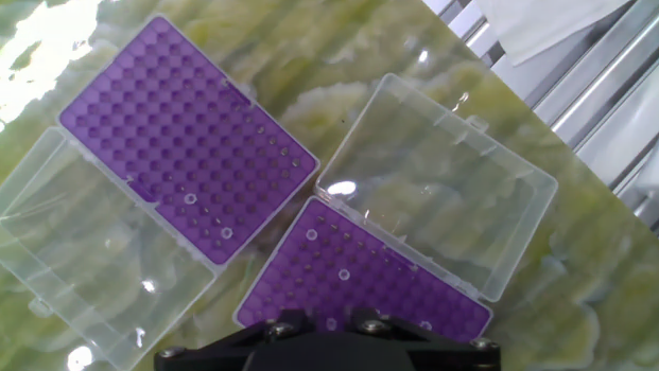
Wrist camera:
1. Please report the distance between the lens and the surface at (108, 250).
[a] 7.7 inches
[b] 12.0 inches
[b]
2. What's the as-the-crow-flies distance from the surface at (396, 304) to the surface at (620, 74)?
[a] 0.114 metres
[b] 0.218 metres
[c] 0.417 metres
[b]
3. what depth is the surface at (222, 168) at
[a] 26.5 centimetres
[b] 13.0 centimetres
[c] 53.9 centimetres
[a]
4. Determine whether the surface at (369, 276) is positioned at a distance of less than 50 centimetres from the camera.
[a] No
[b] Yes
[b]
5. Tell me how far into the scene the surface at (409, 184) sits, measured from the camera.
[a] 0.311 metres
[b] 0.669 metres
[a]
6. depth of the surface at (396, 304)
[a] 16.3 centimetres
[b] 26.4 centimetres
[b]
